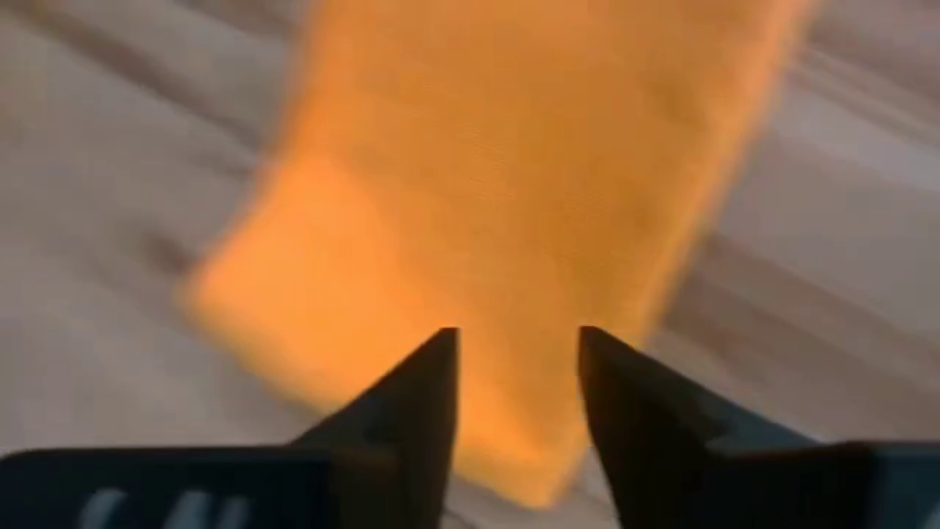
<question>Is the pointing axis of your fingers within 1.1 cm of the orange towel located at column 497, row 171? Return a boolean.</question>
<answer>False</answer>
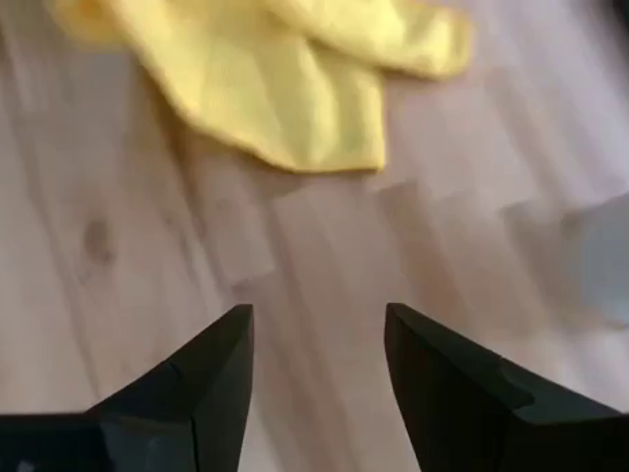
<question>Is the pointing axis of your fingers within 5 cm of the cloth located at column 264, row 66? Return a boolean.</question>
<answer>False</answer>
